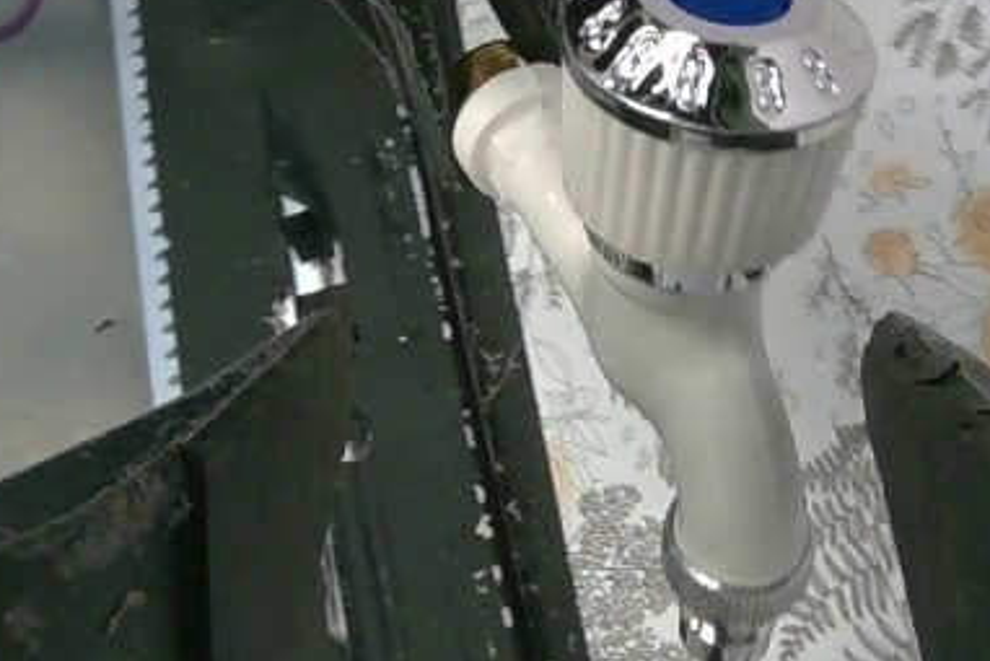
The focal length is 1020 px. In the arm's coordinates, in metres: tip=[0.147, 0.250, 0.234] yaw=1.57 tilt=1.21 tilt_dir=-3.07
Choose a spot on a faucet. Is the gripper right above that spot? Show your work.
Faucet: at (667, 162)
Where the gripper would land: (605, 335)
Gap right in the picture ≈ 0.015 m
Gap up in the picture ≈ 0.011 m
Picture right, in the arm's axes = (cos(yaw), sin(yaw)) = (cos(1.57), sin(1.57)) = (0.001, 1.000)
Picture up, in the arm's axes = (-sin(yaw), cos(yaw)) = (-1.000, 0.001)
Move = gap right × picture right + gap up × picture up = 0.015 × (0.001, 1.000) + 0.011 × (-1.000, 0.001) = (-0.011, 0.015) m
New position = tip + move = (0.147, 0.250) + (-0.011, 0.015) = (0.136, 0.265) m
Distance to move = √((-0.011)² + 0.015²) = 0.019 m
Lined up (within 0.02 m)? 0.019 < 0.02, so yes
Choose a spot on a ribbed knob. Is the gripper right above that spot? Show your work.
Ribbed knob: at (719, 76)
Where the gripper would land: (605, 335)
Gap right in the picture ≈ 0.021 m
Gap up in the picture ≈ 0.018 m
Picture right, in the arm's axes = (cos(yaw), sin(yaw)) = (cos(1.57), sin(1.57)) = (0.001, 1.000)
Picture up, in the arm's axes = (-sin(yaw), cos(yaw)) = (-1.000, 0.001)
Move = gap right × picture right + gap up × picture up = 0.021 × (0.001, 1.000) + 0.018 × (-1.000, 0.001) = (-0.018, 0.021) m
New position = tip + move = (0.147, 0.250) + (-0.018, 0.021) = (0.129, 0.271) m
Distance to move = √((-0.018)² + 0.021²) = 0.028 m
Lined up (within 0.02 m)? 0.028 ≥ 0.02, so no
